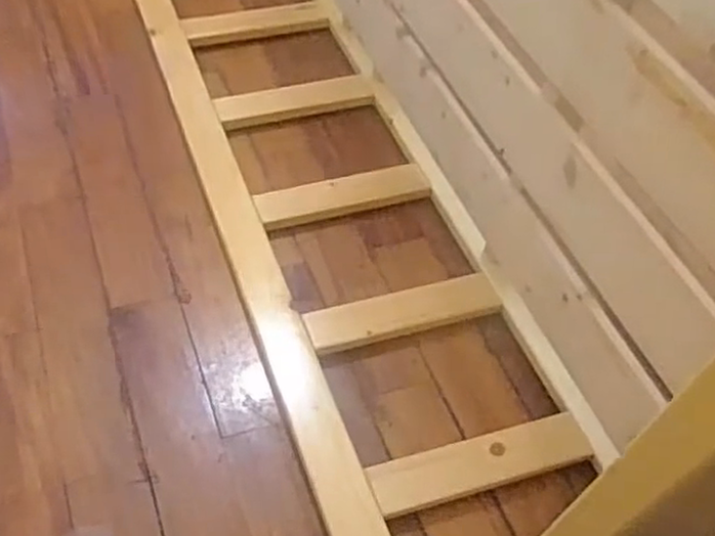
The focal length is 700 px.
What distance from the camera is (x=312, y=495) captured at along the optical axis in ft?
2.361

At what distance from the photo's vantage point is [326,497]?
715mm

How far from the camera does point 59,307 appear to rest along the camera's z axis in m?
0.854

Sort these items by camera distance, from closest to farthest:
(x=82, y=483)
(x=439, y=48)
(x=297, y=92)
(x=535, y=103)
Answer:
(x=82, y=483)
(x=535, y=103)
(x=439, y=48)
(x=297, y=92)

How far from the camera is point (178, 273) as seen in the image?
0.904 meters

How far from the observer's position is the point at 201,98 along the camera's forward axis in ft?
3.638

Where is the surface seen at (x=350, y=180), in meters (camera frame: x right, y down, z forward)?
(-0.015, -0.118, 1.041)

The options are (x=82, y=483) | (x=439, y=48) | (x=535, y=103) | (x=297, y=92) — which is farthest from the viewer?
(x=297, y=92)

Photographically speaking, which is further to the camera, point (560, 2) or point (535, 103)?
point (535, 103)

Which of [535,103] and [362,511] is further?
[535,103]

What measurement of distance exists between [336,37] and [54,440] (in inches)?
32.07

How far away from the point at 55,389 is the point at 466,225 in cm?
56.4

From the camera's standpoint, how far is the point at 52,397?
77.0 cm

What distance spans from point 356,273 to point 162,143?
14.03 inches

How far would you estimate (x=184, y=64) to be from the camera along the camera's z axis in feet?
3.806

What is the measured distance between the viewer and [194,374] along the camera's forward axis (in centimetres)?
81.1

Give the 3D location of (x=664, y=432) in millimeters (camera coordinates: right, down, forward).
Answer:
(84, 47, 198)

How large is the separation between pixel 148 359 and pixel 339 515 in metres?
0.301

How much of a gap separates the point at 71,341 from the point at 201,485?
0.254 metres

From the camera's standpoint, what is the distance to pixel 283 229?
97.0cm

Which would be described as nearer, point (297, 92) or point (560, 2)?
point (560, 2)

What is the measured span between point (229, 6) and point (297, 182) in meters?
0.436

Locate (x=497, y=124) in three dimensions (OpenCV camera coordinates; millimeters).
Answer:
(155, -157, 861)
